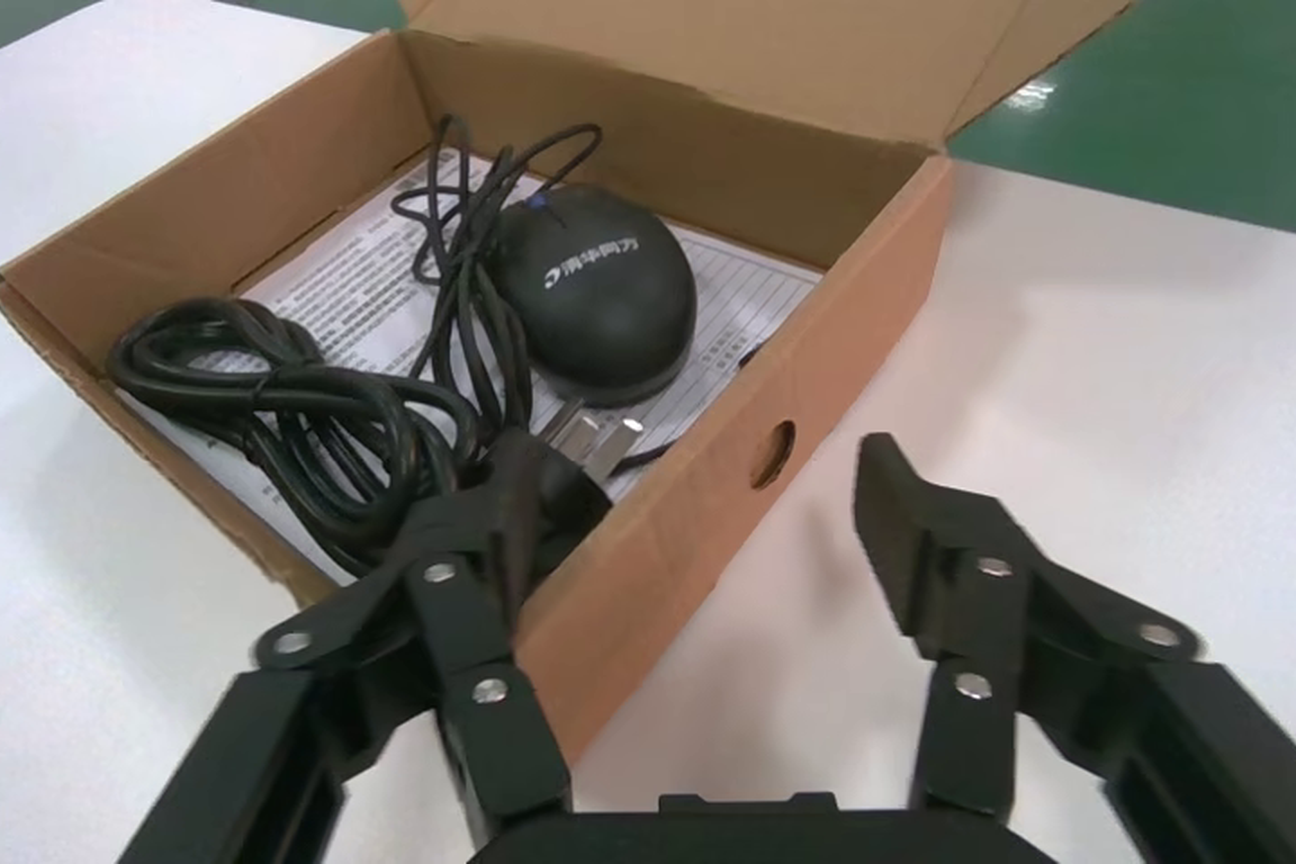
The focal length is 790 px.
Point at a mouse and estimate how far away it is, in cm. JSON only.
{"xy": [587, 265], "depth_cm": 23.7}
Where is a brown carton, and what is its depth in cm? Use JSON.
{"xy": [778, 112], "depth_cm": 25.0}
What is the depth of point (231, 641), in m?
0.221
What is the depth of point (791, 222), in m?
0.278
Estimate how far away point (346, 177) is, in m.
0.331
